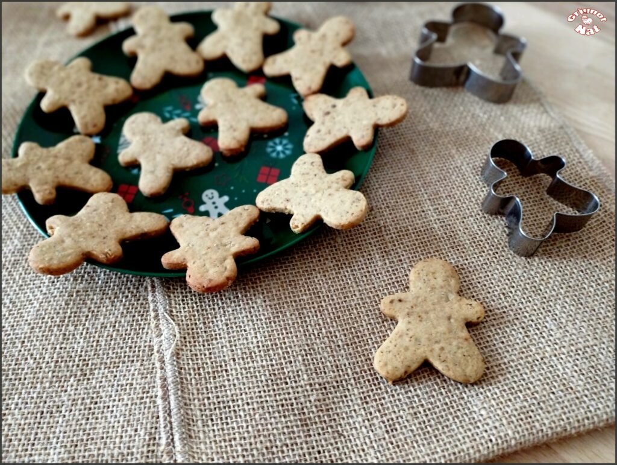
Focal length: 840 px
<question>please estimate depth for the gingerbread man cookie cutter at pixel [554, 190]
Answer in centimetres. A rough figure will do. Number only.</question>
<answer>43</answer>
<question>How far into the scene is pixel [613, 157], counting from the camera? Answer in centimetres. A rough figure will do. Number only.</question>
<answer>46</answer>
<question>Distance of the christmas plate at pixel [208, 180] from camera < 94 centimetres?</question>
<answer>yes</answer>
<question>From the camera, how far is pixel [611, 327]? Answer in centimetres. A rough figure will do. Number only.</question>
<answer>39</answer>
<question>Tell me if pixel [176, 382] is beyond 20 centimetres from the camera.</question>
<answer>yes</answer>
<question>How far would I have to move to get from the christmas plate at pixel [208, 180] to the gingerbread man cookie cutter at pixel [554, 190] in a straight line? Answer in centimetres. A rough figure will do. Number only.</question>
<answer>18</answer>
